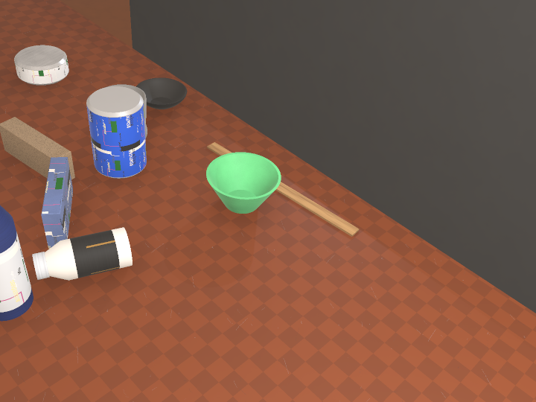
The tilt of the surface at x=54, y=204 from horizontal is 0°.
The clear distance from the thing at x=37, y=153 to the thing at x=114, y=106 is 0.031m.
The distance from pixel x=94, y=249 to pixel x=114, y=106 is 0.206m.
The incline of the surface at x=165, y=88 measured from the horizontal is 41°.
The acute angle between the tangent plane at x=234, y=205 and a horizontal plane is 62°.
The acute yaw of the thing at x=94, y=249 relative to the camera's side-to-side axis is 23°.
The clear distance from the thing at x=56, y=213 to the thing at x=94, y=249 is 0.019m.
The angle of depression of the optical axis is 41°.
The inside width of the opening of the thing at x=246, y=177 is 0.093m.
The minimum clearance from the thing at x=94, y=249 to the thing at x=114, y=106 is 0.131m.
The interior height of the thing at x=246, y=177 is 0.045m.
